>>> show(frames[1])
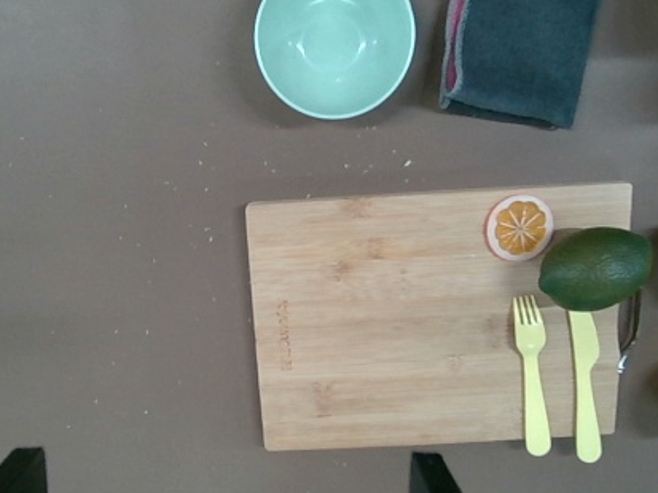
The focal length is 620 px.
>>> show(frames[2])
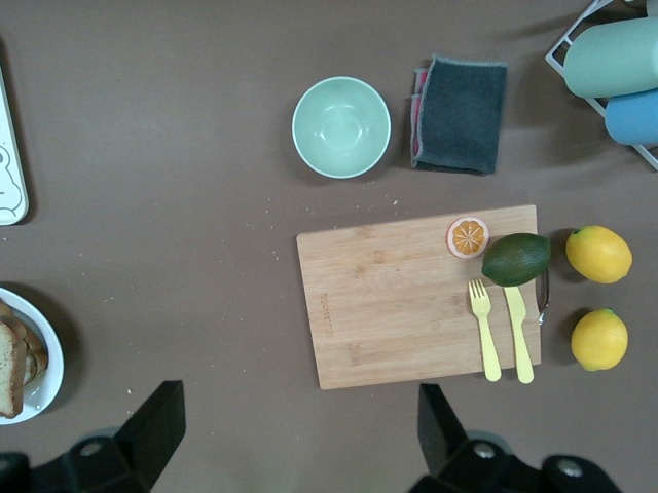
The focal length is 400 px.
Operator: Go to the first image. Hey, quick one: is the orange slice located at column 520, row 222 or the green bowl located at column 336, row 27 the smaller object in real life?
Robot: The orange slice
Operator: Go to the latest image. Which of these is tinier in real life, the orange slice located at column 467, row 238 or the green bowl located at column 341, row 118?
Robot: The orange slice
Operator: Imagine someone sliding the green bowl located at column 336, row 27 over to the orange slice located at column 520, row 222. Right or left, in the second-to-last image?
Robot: Right
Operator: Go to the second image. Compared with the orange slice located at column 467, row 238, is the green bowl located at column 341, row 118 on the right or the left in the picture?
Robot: Left
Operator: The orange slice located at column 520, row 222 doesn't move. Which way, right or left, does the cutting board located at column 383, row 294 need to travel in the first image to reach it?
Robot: Right
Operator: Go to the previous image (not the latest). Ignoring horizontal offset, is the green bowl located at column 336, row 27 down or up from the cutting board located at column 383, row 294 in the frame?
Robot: Up
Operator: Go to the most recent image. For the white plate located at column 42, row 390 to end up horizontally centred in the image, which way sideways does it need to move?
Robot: Right
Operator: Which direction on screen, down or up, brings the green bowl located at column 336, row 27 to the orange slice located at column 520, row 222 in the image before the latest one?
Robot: Down
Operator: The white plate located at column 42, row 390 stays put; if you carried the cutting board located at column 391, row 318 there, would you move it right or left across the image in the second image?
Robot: Left
